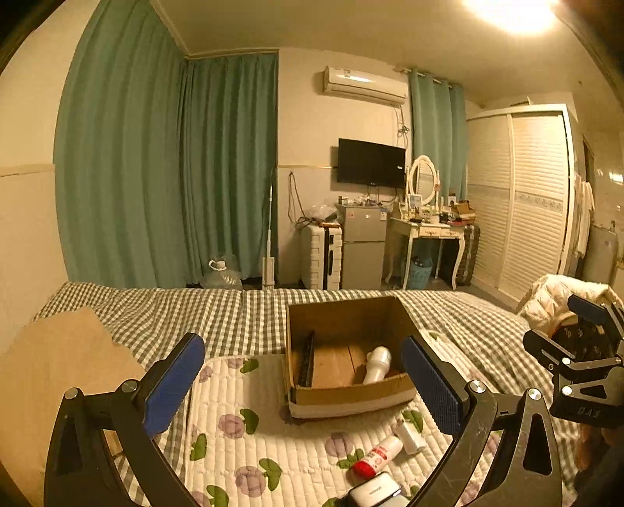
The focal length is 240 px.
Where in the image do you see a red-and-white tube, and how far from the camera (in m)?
(376,456), 0.248 m

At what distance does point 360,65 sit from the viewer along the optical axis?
181.3cm

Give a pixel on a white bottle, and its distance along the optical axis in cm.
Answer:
(377, 364), 37.5 cm

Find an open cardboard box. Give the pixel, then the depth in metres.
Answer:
(351, 394), 0.289 metres

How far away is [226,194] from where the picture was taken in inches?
84.65

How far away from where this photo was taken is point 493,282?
2.00m

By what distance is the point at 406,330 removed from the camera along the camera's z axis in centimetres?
40.2

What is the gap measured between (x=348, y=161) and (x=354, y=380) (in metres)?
2.10

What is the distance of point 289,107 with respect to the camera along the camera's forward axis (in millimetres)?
1938

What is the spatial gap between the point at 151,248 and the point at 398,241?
2199 mm

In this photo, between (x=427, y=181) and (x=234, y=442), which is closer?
(x=234, y=442)

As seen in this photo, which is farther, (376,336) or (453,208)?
(453,208)

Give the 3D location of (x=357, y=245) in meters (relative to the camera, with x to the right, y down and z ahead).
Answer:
(0.482, -0.182, 2.032)

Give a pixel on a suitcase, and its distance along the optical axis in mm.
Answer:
(321,256), 1975 mm

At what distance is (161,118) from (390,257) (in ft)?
8.17

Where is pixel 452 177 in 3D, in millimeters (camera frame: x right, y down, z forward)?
(1769, -1050, 2264)

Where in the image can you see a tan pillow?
(58, 374)

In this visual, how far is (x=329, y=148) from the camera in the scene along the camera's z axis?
209.7 cm

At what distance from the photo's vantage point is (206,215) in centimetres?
217.4

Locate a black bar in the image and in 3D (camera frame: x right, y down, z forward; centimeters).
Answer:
(307, 358), at (1.1, 16.7, 41.6)

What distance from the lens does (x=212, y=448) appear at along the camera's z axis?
0.25 meters

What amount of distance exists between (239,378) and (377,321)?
0.30 metres

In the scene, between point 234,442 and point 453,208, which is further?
point 453,208
